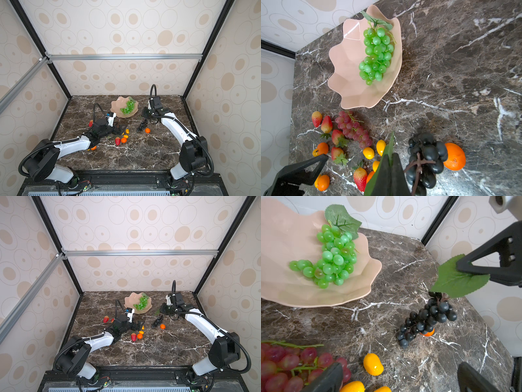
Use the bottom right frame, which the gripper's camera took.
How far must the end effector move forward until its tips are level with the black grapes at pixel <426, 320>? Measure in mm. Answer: Approximately 137mm.
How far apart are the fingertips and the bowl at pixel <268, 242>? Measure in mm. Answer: Approximately 319mm.
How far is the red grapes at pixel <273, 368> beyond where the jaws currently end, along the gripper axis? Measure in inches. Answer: Approximately 1.1in.
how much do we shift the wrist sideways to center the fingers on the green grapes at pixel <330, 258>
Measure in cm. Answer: Left: 12.7cm.
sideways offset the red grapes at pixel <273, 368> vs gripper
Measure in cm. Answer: Left: 14.1cm.
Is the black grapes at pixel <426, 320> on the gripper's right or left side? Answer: Right.
